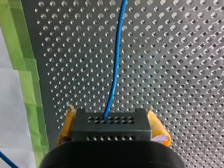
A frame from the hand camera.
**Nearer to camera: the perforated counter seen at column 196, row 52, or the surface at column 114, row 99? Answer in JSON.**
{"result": "perforated counter seen at column 196, row 52"}

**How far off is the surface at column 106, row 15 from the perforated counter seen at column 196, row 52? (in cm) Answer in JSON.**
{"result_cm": 16.9}

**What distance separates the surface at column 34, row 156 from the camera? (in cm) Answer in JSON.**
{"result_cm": 54.9}

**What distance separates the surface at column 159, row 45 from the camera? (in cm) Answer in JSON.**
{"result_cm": 37.3}

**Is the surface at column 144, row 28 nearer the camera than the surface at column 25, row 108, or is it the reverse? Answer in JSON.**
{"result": "surface at column 144, row 28"}

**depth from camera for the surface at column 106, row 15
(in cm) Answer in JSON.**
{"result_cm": 35.6}

